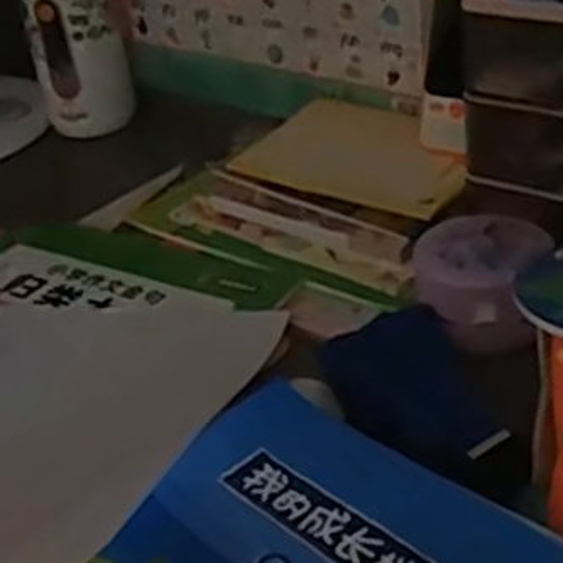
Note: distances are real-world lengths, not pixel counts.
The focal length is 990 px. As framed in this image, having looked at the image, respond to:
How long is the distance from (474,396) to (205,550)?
188 millimetres

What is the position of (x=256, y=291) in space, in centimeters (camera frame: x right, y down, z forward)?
(-1.7, 0.7, 67.1)

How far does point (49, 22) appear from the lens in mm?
952

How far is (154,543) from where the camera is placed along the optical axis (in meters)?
0.43

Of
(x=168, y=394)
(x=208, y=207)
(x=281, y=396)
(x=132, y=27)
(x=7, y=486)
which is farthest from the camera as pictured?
(x=132, y=27)

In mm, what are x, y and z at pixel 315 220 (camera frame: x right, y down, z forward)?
(24, -44, 714)

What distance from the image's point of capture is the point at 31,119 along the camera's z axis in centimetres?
98.6

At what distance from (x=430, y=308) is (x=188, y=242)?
23.9 cm

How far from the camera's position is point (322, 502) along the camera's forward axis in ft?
1.46

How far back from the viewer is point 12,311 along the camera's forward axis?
0.69 m

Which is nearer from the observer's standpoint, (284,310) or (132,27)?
(284,310)

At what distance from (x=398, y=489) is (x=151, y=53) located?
2.100ft

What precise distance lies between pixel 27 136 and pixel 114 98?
0.10 meters

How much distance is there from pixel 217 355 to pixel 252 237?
0.354ft

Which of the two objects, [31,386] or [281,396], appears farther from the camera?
[31,386]

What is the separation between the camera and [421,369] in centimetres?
57.1

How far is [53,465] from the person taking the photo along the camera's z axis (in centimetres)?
61.7

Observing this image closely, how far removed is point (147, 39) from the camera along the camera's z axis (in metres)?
1.01

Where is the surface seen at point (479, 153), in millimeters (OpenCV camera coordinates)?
(129, -83, 646)

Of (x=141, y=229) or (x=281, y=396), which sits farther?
(x=141, y=229)

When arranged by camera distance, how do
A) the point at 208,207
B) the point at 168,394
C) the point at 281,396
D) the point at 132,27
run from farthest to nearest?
the point at 132,27
the point at 208,207
the point at 168,394
the point at 281,396

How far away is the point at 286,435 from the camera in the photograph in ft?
1.68

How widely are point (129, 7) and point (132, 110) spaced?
11.5cm
